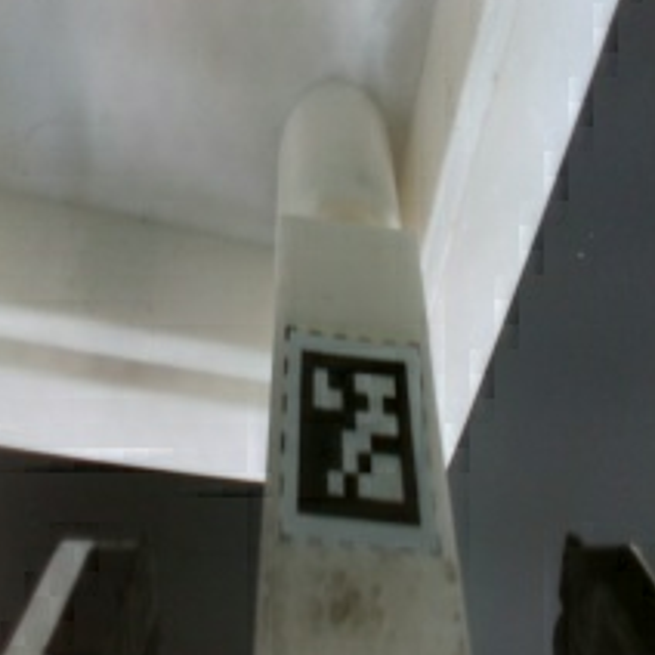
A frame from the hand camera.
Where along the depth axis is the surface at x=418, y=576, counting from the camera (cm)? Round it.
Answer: 8
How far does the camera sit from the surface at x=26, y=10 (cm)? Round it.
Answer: 12
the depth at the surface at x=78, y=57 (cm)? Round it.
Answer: 13
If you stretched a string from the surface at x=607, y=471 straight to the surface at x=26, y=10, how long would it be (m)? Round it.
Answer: 0.23
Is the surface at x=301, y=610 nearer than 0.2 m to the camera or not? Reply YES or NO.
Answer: YES
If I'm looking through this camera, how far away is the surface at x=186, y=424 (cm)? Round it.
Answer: 15
